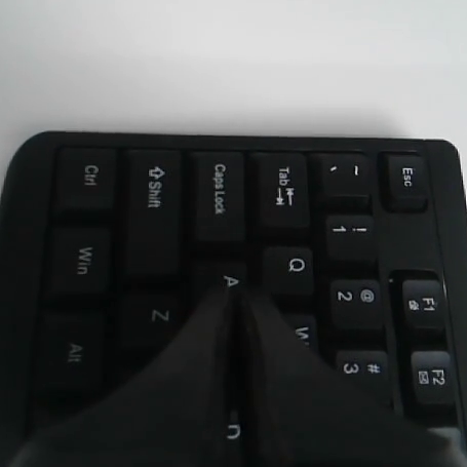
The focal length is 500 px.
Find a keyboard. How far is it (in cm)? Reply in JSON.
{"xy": [119, 226], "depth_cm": 14.4}
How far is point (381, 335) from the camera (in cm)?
13.9
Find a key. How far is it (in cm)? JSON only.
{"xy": [155, 169], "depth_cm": 14.9}
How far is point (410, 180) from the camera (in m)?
0.154
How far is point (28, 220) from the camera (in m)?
0.145
